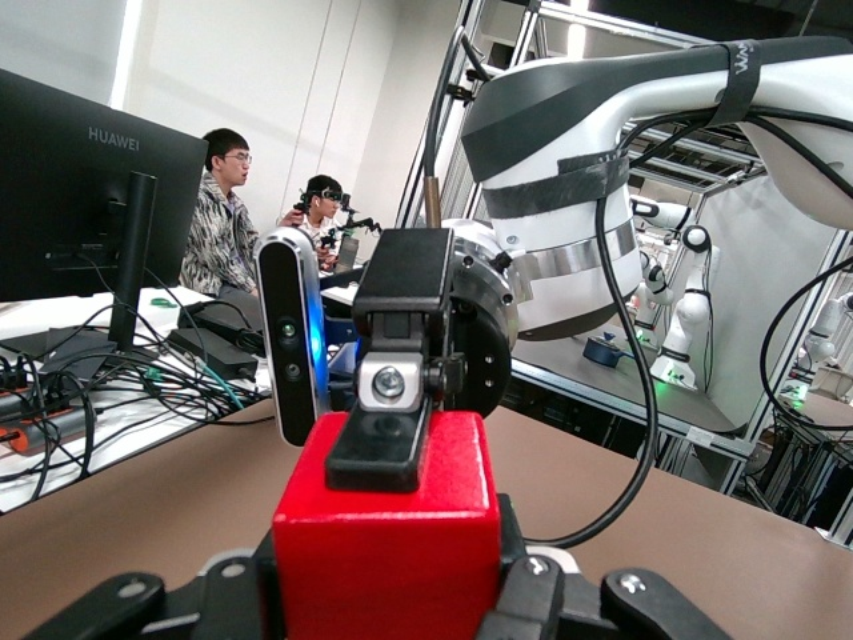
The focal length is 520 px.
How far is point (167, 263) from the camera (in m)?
1.052
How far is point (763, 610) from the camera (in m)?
0.758
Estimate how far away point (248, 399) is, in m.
0.913
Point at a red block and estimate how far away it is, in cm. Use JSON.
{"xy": [375, 566], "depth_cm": 10.7}
